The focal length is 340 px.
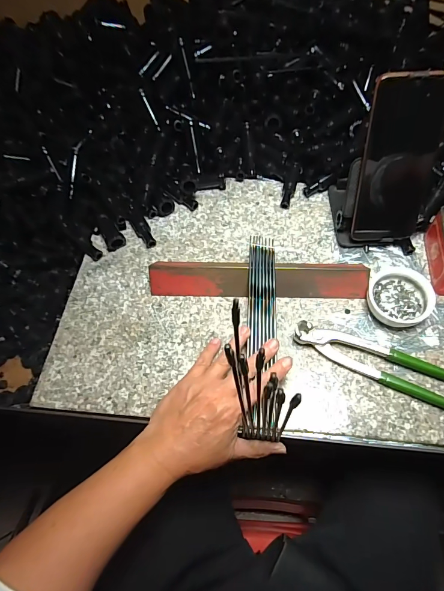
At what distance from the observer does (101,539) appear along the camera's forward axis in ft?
0.881

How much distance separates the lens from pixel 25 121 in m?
0.541

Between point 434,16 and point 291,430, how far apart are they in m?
0.629

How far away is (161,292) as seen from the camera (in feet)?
1.411

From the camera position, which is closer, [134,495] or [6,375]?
[134,495]

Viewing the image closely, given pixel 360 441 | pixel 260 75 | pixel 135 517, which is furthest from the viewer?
pixel 260 75

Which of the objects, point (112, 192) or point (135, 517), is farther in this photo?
point (112, 192)

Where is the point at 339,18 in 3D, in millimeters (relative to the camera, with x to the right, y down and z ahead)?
(153, -344, 461)

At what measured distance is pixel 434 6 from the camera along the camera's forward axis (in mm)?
518

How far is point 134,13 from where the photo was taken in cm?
59.2

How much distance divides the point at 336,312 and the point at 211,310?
5.91 inches

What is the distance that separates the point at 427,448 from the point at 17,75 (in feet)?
2.429

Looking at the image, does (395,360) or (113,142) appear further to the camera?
(113,142)

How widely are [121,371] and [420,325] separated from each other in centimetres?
34.6

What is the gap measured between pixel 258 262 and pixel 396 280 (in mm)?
169

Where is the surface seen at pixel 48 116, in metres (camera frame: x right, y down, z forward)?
(-0.244, -0.251, 0.557)

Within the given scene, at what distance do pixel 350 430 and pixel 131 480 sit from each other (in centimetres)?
21.4

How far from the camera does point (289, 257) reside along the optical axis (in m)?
0.446

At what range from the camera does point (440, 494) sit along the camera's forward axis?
68.9 centimetres

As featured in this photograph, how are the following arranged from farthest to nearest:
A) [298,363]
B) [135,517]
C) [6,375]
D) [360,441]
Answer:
[6,375]
[298,363]
[360,441]
[135,517]

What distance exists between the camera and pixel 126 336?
407 mm

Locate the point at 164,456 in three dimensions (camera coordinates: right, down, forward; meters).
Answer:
(-0.050, 0.148, 0.303)

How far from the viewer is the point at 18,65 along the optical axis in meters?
0.588
